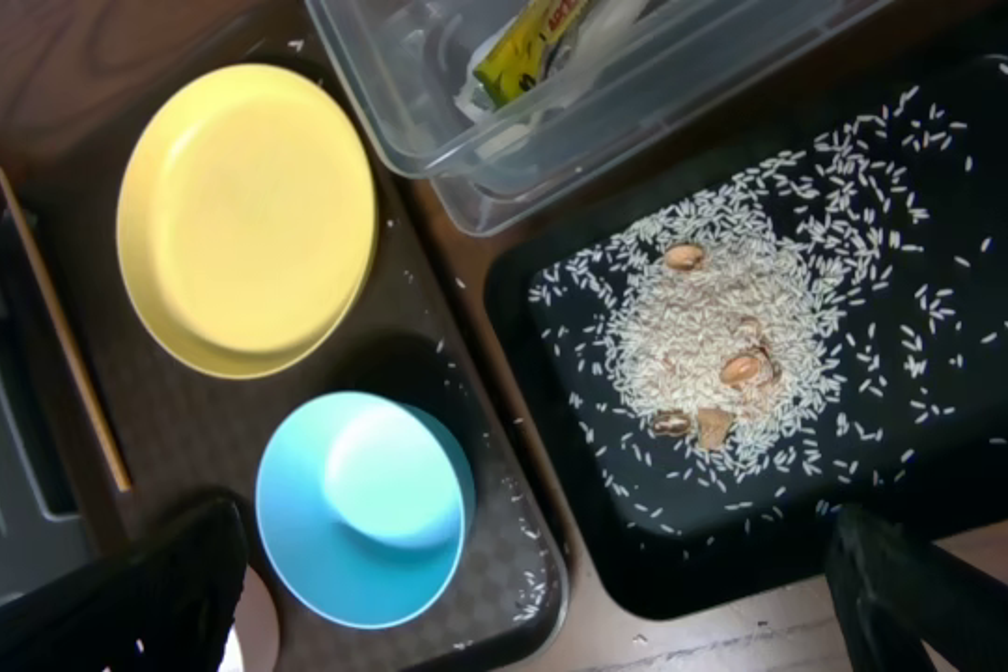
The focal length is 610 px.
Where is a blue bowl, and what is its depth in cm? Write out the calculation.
Pixel: (366, 491)
Edge pixels: (329, 618), (391, 401)
Span in the image = sqrt((391 - 329)^2 + (618 - 401)^2) = 226 px
Real span: about 11.9 cm
Distance from the camera = focal length * real span / span in the image = 610 * 11.9 / 226 = 32.1 cm
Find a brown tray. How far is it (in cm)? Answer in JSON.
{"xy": [195, 420], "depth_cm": 38.9}
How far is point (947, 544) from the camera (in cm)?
27.1
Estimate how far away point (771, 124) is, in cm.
28.3
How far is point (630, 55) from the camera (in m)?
0.224
